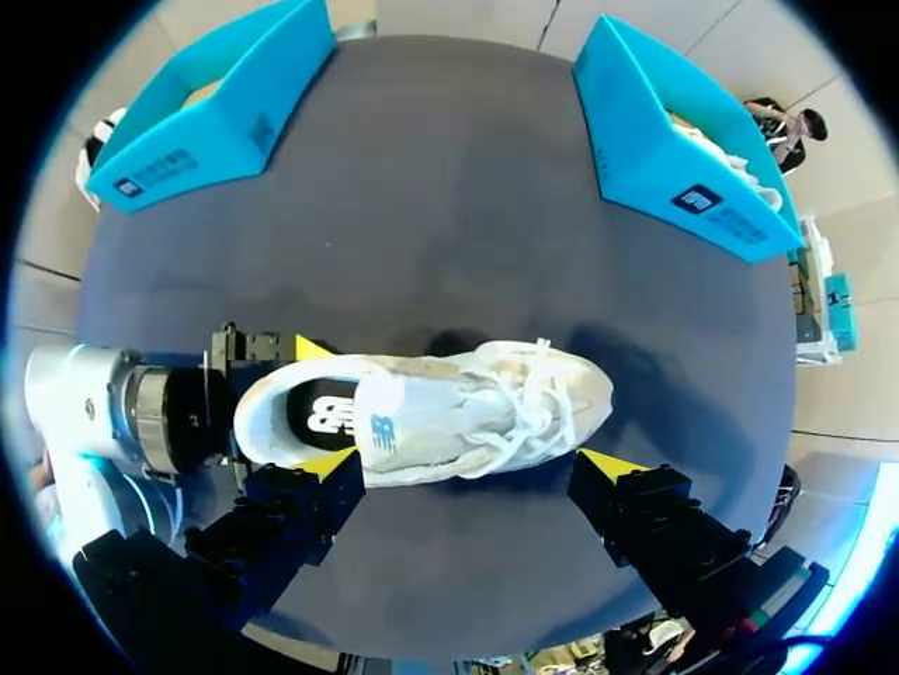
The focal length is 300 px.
Query: Okay, and how long is the white tongue seen at <410, 421>?
Result: 9.5 centimeters
Query: Tell me how far it is between the insole seen at <319, 404> and the shoebox seen at <704, 204>.
Result: 45.8 centimeters
Query: depth of the white tongue seen at <410, 421>
Result: 16.6 centimeters
